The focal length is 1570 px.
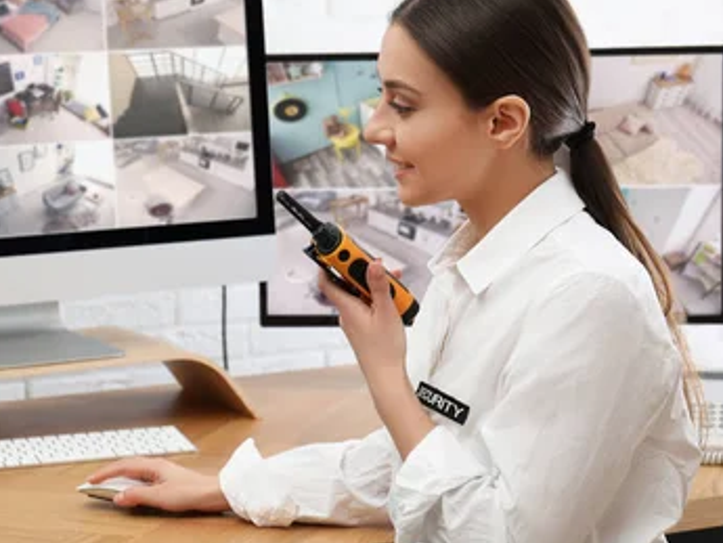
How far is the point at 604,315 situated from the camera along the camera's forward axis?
134 cm

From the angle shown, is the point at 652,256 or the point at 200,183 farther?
the point at 200,183

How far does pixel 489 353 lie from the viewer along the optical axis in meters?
1.41

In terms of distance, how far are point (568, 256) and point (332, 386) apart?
847mm

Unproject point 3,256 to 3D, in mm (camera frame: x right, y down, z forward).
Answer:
(-438, -18, 1896)

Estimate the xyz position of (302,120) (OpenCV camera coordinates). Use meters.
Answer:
(-0.08, -0.20, 2.11)

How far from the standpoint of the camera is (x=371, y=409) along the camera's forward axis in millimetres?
2065

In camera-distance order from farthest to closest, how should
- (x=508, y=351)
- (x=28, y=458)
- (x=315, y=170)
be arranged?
(x=315, y=170), (x=28, y=458), (x=508, y=351)

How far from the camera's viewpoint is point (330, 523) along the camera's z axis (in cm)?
159

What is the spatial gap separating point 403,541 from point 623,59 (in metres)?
0.96

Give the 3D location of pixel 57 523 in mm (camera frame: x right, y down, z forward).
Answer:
(-307, 254, 1569)

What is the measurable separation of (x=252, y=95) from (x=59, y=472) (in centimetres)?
57

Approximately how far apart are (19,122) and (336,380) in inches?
24.2

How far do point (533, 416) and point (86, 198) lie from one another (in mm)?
814

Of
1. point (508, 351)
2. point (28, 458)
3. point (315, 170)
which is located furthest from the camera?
point (315, 170)

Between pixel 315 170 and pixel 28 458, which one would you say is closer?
pixel 28 458

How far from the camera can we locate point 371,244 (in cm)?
215

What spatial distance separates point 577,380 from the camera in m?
1.32

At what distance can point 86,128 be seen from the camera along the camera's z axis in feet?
6.37

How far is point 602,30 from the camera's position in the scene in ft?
9.11

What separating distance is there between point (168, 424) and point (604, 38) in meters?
1.21

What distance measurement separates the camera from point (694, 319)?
2.17 m

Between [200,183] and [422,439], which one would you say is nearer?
[422,439]
